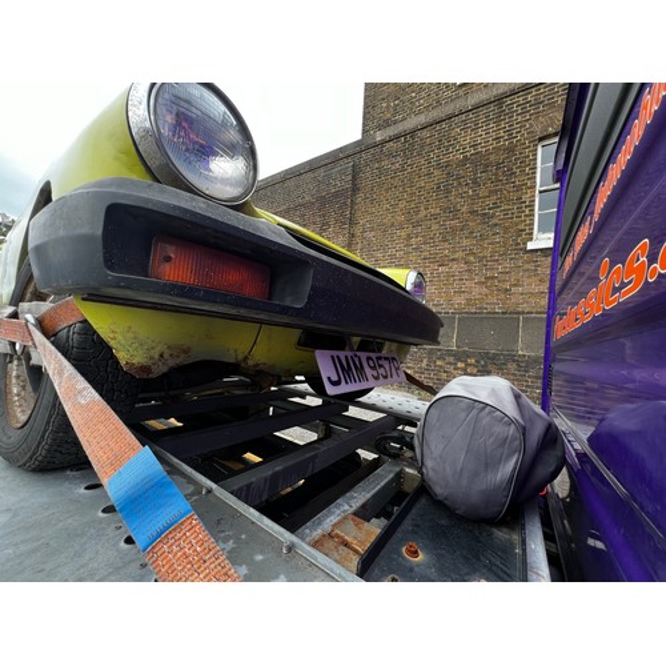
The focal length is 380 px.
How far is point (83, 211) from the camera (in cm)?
76.9
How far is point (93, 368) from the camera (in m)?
1.139
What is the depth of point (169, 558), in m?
0.664
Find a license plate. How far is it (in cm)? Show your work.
Pixel: (357, 370)
Endpoints: (320, 369), (404, 373)
Span in the image = sqrt((404 - 320)**2 + (373 - 369)**2) = 84 px
Actual span ~ 34.5 cm
Depth = focal length * actual span / span in the image = 380 * 34.5 / 84 = 156.1 cm
